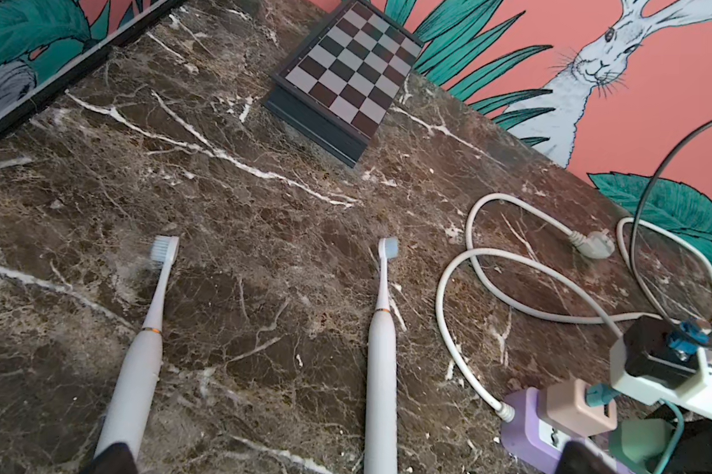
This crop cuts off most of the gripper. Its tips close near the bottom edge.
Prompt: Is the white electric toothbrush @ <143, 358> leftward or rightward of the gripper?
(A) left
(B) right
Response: A

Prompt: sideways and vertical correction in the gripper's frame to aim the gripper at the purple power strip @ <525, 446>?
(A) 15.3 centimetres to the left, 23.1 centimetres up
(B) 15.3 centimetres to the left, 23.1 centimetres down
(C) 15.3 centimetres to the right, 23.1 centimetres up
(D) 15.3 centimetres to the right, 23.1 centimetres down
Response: D

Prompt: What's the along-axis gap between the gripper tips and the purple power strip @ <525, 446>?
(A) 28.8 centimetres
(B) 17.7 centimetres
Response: B

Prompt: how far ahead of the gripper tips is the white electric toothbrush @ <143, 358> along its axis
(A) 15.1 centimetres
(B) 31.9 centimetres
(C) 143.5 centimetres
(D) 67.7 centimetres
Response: A

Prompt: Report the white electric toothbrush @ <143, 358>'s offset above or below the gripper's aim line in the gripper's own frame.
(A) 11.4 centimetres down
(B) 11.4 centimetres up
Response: A

